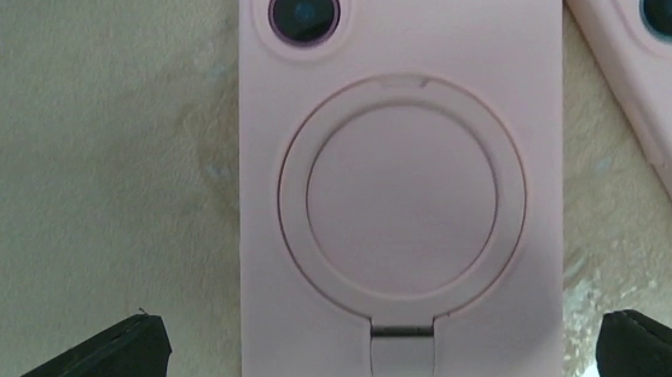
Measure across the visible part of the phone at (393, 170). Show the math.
Physical size: about 7.4 cm
Opposite edges: (239, 170), (560, 170)
Size in the image = 560 - 239 = 321 px
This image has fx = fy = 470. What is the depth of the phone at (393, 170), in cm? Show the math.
Distance = focal length * physical size / size in the image = 470 * 7.4 / 321 = 10.8 cm
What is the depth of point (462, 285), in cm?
10.9
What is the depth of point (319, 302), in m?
0.11
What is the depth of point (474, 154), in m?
0.11
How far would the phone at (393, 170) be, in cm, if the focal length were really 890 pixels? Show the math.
Distance = focal length * physical size / size in the image = 890 * 7.4 / 321 = 20.5 cm
